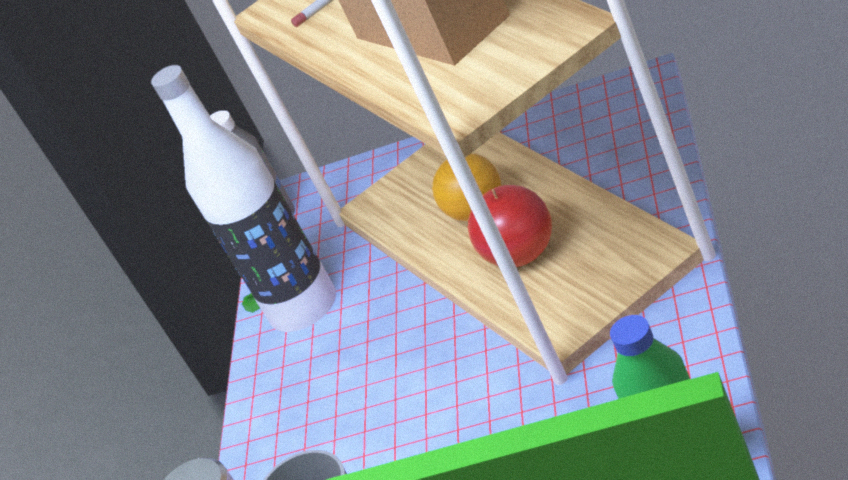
Q: What's the distance from my viewpoint to the surface at column 570, row 295?
A: 4.8 ft.
Q: Where along the depth axis is the bottle @ column 247, row 212, counting from the camera?
A: 5.0 ft.
Q: What's the length of the vector from the bottle @ column 247, row 212 to the surface at column 473, row 256?
A: 0.7 ft.
Q: how far away is the surface at column 555, row 225 from the camera in this shot
A: 5.1 ft.
Q: What's the depth to the surface at column 206, row 269?
A: 9.5 ft.
Q: How far into the scene is the surface at column 194, row 69, counting from the camera?
A: 10.3 ft.
Q: Is the surface at column 473, row 256 nearer to the camera than the surface at column 470, row 8, or the other way round?
A: The surface at column 470, row 8.
Q: How much is the distance from the surface at column 559, row 377 to the surface at column 194, row 69?
A: 6.2 ft.
